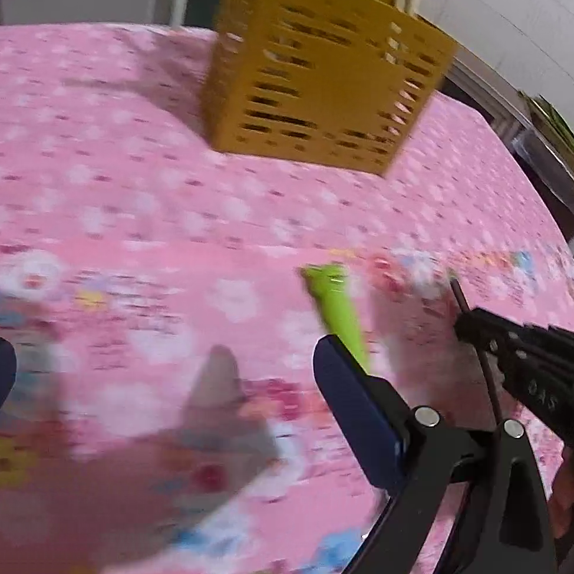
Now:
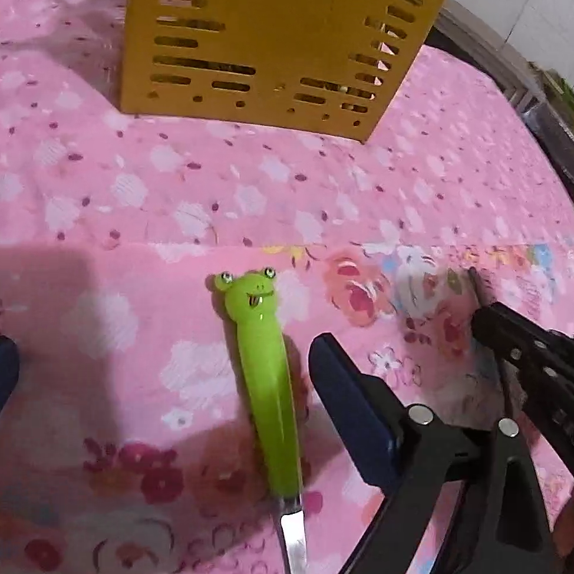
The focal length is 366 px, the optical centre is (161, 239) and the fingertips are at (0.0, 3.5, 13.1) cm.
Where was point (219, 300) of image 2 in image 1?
[307, 282]
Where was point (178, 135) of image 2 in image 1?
[259, 170]
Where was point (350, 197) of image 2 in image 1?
[378, 216]
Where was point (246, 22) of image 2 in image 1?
[313, 89]
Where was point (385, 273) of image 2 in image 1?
[406, 268]
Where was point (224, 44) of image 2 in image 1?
[296, 105]
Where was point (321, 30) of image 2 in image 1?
[361, 97]
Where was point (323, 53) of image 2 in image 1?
[361, 112]
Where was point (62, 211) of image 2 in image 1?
[195, 222]
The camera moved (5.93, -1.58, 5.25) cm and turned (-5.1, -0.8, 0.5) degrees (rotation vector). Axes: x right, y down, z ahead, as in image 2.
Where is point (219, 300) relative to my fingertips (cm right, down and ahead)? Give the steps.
In image 1: (307, 282)
Lens distortion: too large to triangulate
Depth by eye ~ 13.0 cm
Right of the camera = (x - centre x) * depth / focal length = (219 - 161) * 13.0 / 366 = 2.1 cm
Down from the camera = (y - centre y) * depth / focal length = (300 - 239) * 13.0 / 366 = 2.2 cm
From the fingertips = (right, down, depth) - fingertips = (2.1, 2.2, 13.0) - (0.0, 3.5, 13.1) = (2.1, -1.3, -0.1) cm
Between the fingers? maybe
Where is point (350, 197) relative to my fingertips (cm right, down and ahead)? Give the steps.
In image 1: (378, 216)
Lens distortion: too large to triangulate
Depth by eye ~ 16.6 cm
Right of the camera ~ 9.5 cm
Down from the camera ~ -2.1 cm
From the fingertips = (right, down, depth) - fingertips = (9.5, -2.1, 16.6) - (0.0, 3.5, 13.1) = (9.5, -5.6, 3.5) cm
Between the fingers? no
